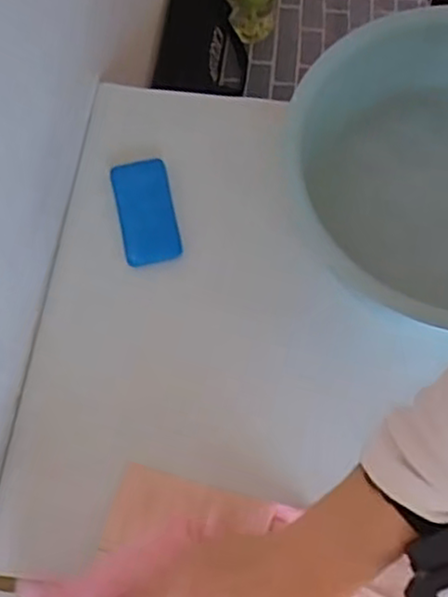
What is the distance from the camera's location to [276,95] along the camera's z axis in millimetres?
1017

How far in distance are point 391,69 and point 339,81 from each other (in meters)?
0.046

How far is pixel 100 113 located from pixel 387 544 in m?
0.454

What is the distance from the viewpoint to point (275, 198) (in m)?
0.604

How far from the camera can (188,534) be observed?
0.506 metres

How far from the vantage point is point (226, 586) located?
0.425 metres

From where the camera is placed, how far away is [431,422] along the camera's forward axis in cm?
39.2

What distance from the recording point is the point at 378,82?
59.3 cm

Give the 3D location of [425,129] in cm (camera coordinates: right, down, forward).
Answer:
(18.6, -15.7, 62.0)

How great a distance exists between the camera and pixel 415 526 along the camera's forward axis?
391 millimetres

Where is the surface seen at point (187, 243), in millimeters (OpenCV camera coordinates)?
(-30, -49, 604)

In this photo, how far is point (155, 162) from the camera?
0.626 m

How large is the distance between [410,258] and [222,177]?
18.4cm

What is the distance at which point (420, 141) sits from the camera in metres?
0.628

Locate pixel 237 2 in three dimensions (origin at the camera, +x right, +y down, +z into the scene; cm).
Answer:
(2.2, -42.5, 97.4)
